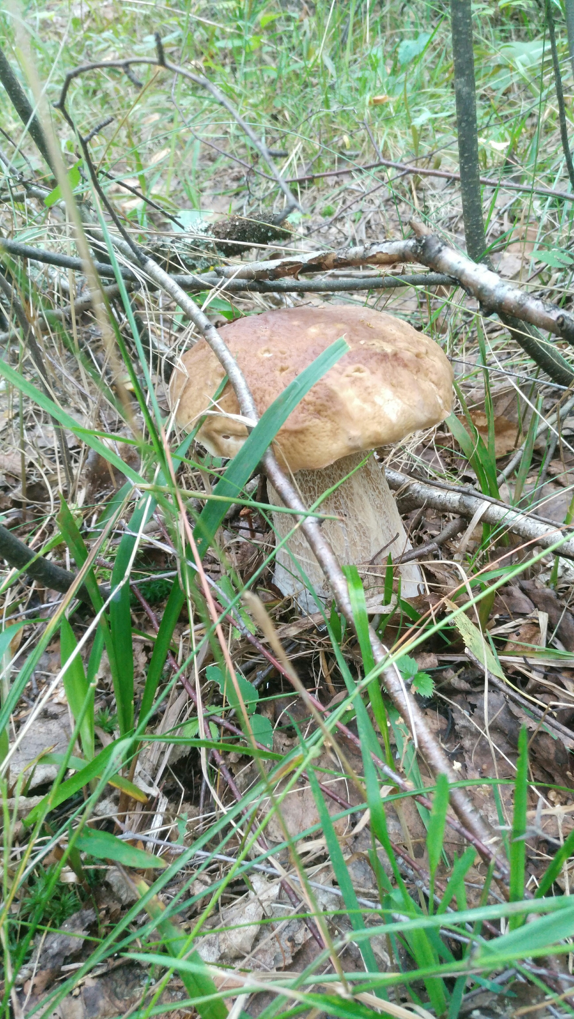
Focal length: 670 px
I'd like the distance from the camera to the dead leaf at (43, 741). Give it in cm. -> roughly 33.7 centimetres
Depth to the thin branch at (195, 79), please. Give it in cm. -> roughly 35.9 centimetres
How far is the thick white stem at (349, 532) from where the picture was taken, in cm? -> roughly 37.6 centimetres
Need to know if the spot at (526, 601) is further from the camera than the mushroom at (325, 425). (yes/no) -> yes
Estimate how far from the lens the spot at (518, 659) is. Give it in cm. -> roughly 33.6 centimetres
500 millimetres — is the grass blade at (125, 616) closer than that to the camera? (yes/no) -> yes
